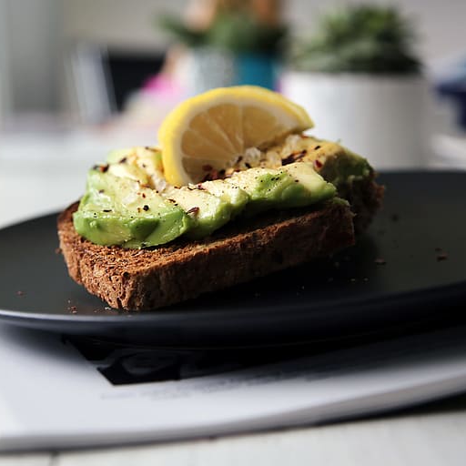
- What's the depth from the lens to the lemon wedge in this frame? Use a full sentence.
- The range from the camera to the lemon wedge is 0.498 m.
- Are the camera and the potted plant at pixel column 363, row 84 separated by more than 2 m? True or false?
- False
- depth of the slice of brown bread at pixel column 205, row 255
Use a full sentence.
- Seen from the camera, the slice of brown bread at pixel column 205, row 255 lies at a depth of 0.429 m.
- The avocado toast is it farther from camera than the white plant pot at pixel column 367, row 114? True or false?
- False
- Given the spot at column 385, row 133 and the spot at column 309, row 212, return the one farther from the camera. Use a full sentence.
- Depth comparison of the spot at column 385, row 133 and the spot at column 309, row 212: the farther is the spot at column 385, row 133.
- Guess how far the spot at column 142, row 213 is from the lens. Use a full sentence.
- The depth of the spot at column 142, row 213 is 0.452 m.
